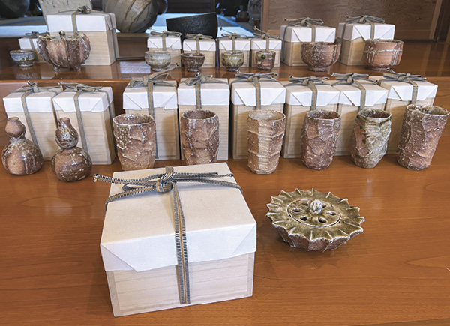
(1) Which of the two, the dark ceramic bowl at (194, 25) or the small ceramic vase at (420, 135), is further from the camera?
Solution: the dark ceramic bowl
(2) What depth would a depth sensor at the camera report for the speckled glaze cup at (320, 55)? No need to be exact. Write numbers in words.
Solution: one hundred thirty centimetres
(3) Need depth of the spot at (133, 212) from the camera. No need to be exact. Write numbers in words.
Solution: seventy-seven centimetres
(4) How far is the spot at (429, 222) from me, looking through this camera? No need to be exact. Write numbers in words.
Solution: ninety-four centimetres
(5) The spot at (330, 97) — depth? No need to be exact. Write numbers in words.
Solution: one hundred nine centimetres
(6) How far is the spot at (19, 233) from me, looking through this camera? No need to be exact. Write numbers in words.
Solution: ninety centimetres
